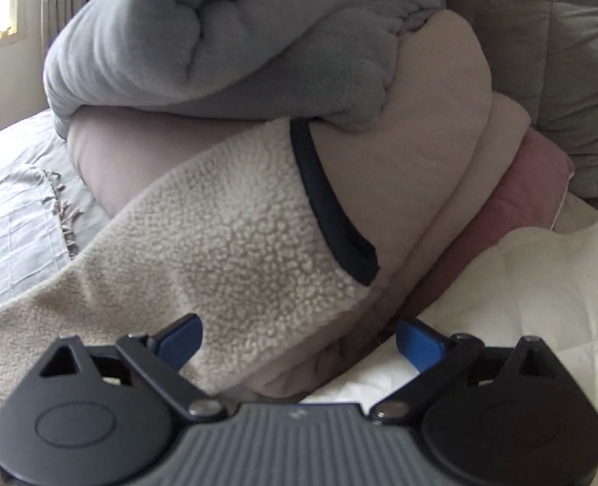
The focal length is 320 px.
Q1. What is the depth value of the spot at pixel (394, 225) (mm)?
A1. 188 mm

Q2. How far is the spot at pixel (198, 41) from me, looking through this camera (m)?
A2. 0.136 m

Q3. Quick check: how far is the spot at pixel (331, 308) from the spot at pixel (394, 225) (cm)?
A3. 6.9 cm

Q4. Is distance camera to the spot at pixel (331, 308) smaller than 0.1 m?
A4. no

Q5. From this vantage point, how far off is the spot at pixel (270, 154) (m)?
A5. 0.168 m

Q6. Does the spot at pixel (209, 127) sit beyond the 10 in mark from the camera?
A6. no

